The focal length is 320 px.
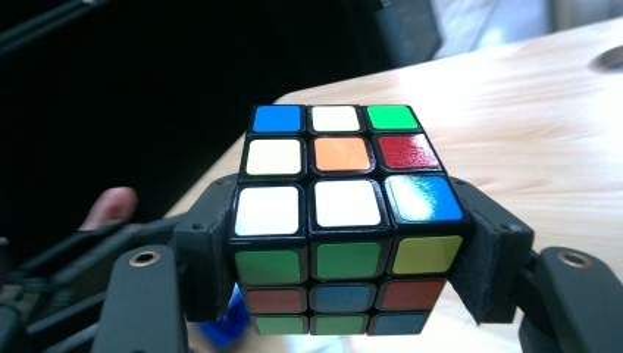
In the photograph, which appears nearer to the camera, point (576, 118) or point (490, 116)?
point (576, 118)

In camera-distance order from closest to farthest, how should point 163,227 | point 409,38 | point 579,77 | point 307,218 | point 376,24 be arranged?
point 307,218, point 163,227, point 579,77, point 376,24, point 409,38

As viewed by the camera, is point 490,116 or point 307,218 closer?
point 307,218

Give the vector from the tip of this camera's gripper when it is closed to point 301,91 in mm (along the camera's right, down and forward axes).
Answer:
(-27, -183, 555)

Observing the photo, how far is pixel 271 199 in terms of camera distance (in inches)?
2.87

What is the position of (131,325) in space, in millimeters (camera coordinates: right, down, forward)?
(-27, 23, 48)

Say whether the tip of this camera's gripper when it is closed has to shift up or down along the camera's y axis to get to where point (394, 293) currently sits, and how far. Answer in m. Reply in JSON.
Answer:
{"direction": "down", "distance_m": 0.023}

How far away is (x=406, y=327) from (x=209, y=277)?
0.060m

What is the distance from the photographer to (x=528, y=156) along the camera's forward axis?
26.3 cm

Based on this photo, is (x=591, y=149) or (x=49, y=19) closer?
(x=591, y=149)

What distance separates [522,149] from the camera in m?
0.273

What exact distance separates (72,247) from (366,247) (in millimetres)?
196

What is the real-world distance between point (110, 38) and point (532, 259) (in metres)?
1.107

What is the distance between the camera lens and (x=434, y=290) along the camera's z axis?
0.081m

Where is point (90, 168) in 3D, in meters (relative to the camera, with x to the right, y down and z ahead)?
(-0.591, -0.021, 0.852)

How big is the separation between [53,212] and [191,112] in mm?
476

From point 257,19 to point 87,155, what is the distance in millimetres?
820

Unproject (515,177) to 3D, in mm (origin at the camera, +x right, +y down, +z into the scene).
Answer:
(165, 1, 255)

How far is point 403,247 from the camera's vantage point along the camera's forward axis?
69 mm

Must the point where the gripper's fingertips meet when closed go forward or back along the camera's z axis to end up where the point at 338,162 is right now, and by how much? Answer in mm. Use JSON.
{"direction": "back", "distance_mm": 32}

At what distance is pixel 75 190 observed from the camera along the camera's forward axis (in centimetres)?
83.0

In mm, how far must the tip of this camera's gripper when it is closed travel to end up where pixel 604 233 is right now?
192

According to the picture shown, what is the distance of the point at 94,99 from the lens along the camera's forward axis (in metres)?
0.863

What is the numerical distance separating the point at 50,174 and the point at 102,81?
0.920ft

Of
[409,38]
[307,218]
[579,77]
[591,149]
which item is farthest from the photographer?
[409,38]

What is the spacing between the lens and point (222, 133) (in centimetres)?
115.5

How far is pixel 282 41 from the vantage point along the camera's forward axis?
1.346m
